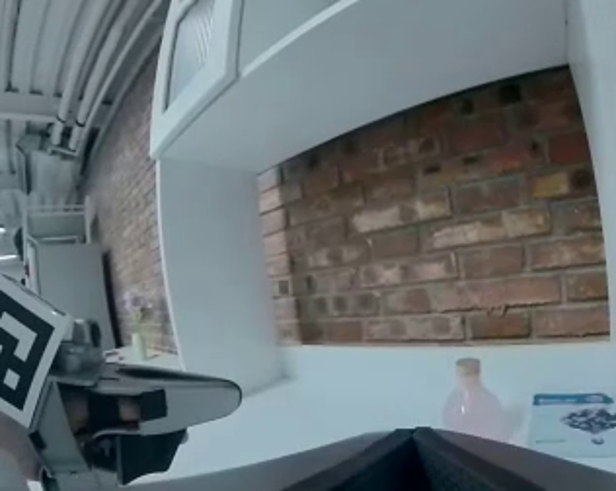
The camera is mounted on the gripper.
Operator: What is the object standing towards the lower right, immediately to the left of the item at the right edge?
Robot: It is a pinkish bottle with a brown, cork-like stopper.
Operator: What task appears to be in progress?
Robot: Apparently handling items on a counter
Operator: Please compute the straight-line distance between the point at (x=188, y=394) and the blue packet located at (x=577, y=419). (in inches)
Robot: 16.1 inches
Operator: What distance separates the point at (x=533, y=398) from the camera? (in inches)
Robot: 11.7 inches
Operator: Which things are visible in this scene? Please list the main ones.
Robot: A pinkish bottle with a stopper, a blue and white package, a white counter and cabinet, a brick wall, a black-and-white square marker and parts of a gripper are visible.
Operator: What is the direct line distance between the point at (x=279, y=248) and the cork located at (x=468, y=367)? (in inches)
Robot: 23.9 inches
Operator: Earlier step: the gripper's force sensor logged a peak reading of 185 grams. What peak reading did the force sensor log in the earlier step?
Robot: 185 grams
